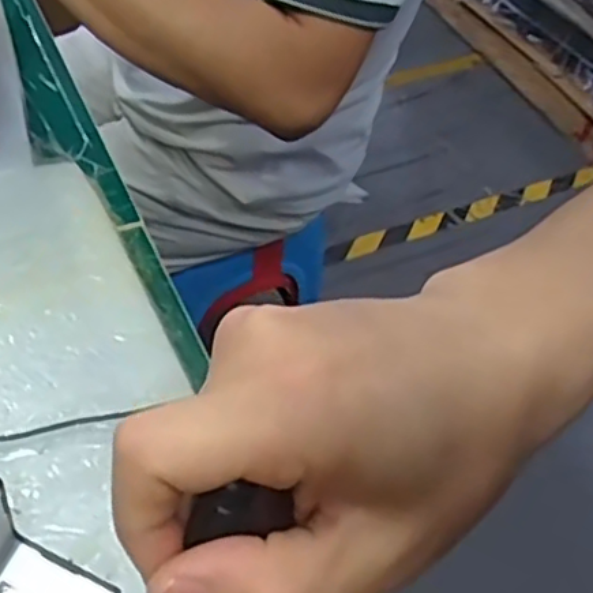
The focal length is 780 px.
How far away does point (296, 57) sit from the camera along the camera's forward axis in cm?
55.1

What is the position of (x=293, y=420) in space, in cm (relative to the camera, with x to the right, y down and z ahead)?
(-0.1, 2.8, 18.1)

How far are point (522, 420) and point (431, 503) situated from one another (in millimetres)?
40

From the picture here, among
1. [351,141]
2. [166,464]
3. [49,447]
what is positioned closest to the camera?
[166,464]

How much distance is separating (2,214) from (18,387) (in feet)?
0.483

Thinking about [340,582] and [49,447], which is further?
[49,447]

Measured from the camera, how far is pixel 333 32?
551 mm

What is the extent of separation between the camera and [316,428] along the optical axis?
18.1cm

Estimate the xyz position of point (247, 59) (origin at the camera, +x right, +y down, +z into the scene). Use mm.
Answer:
(-35, -171, 549)

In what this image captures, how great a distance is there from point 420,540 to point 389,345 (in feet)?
0.155

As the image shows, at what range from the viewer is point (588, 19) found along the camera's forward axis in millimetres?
1773

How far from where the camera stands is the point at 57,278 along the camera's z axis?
0.537 m

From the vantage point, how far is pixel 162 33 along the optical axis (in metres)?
0.546

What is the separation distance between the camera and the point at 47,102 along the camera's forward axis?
2.171ft

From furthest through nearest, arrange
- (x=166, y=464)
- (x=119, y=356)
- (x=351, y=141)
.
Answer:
1. (x=351, y=141)
2. (x=119, y=356)
3. (x=166, y=464)

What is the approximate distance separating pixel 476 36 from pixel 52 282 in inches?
70.96

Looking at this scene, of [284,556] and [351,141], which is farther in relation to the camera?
[351,141]

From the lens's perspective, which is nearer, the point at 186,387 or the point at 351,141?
the point at 186,387

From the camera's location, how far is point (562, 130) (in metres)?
1.930

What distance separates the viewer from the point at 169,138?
0.827 meters

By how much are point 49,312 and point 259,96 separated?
21.8 centimetres

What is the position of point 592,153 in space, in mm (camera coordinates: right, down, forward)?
(672, -335, 1887)

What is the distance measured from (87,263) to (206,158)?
30.5 centimetres
